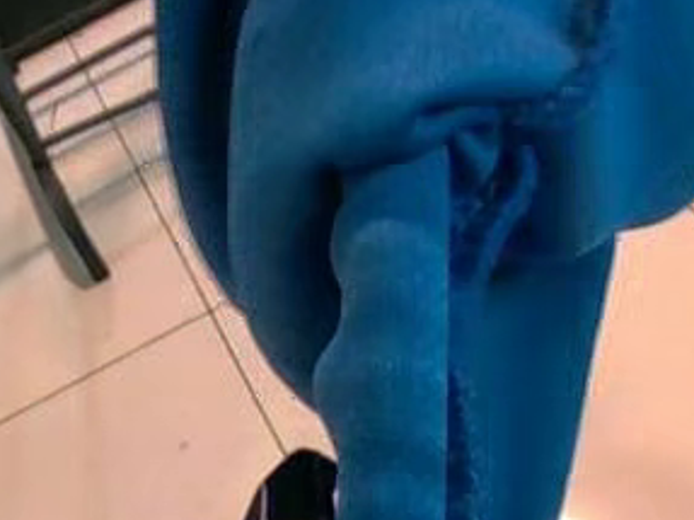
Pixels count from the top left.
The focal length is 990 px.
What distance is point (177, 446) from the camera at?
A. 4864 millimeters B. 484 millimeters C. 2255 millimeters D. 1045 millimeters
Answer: D
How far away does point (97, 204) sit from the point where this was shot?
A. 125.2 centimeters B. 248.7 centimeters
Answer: A
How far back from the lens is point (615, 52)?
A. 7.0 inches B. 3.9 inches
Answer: B
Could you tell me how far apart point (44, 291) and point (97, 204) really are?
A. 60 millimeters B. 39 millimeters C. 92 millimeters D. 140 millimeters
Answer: D
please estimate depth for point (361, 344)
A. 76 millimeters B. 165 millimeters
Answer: A
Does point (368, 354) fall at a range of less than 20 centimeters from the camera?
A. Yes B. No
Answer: A
